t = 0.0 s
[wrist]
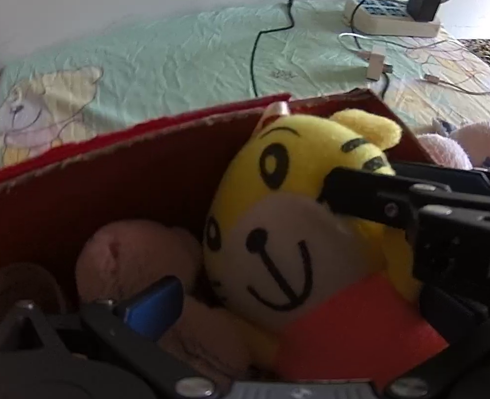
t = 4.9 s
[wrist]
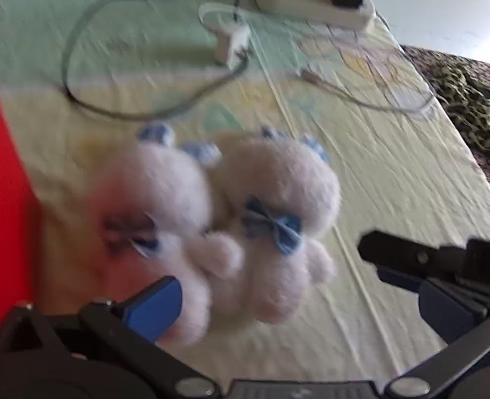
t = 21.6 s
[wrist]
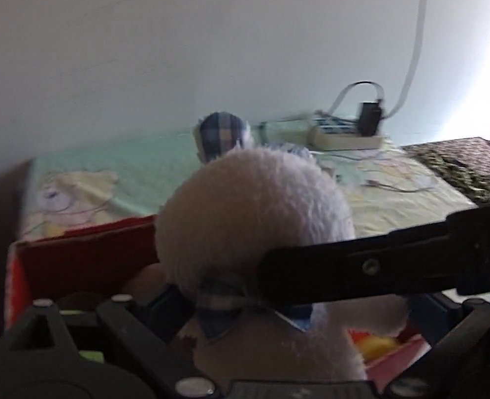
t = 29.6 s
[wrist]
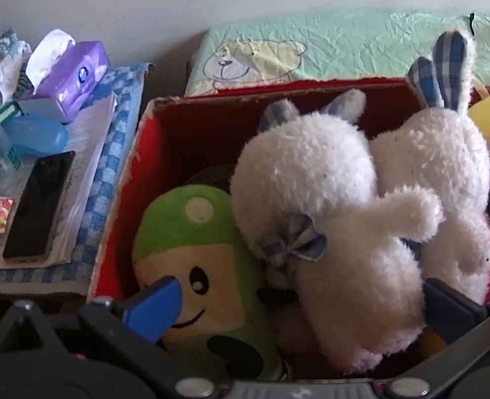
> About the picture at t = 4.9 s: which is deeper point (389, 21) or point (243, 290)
Point (389, 21)
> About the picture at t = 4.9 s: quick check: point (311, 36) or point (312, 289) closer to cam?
Point (312, 289)
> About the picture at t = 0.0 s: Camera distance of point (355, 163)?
Approx. 14.5 cm
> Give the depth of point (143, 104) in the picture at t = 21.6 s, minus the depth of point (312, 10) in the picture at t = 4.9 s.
24.2 cm
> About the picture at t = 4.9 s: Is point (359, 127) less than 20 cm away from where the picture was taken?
No
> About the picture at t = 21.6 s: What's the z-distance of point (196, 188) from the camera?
Approx. 12.3 cm
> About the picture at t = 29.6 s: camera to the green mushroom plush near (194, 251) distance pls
Approx. 17.9 cm
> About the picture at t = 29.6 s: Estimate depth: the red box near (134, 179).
Approx. 22.1 cm
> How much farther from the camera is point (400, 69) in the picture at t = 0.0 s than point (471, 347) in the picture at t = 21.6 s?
39.6 cm
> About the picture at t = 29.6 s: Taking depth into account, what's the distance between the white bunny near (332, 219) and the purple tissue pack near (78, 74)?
Approx. 51.8 cm
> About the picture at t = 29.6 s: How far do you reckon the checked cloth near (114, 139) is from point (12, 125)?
Approx. 19.5 cm
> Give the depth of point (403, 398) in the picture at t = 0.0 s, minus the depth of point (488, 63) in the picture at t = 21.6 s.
-101.2 cm
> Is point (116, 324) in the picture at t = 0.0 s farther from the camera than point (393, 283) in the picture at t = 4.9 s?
No
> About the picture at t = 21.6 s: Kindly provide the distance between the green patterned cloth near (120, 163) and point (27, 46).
Approx. 27.6 cm
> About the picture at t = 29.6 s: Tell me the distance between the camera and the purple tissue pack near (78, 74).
Approx. 51.5 cm
